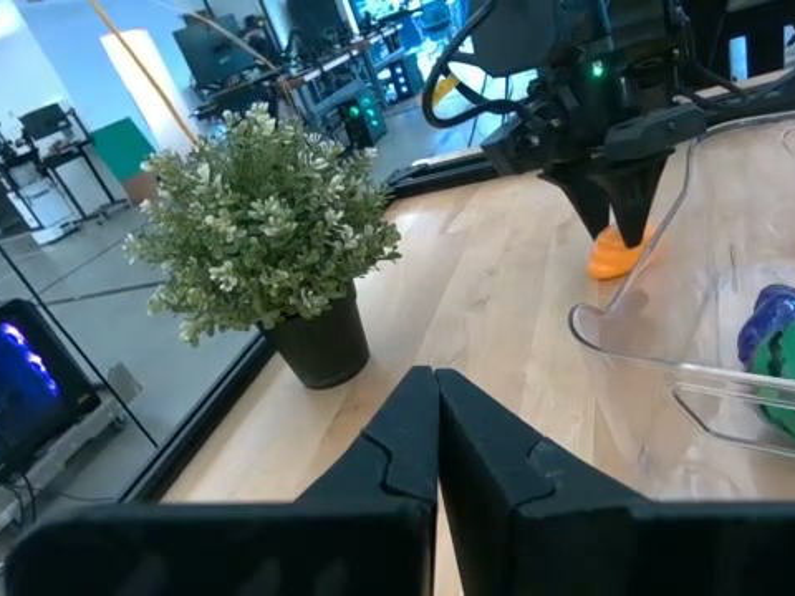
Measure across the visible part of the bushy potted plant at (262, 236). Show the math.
Physical span ≈ 15.3 cm
Endpoints: (158, 199), (365, 274)
Span in pixels = √((365 - 158)² + (274 - 199)²) = 220 px
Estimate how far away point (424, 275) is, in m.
0.571
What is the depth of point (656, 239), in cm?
46.5
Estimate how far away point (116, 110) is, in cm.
515.5
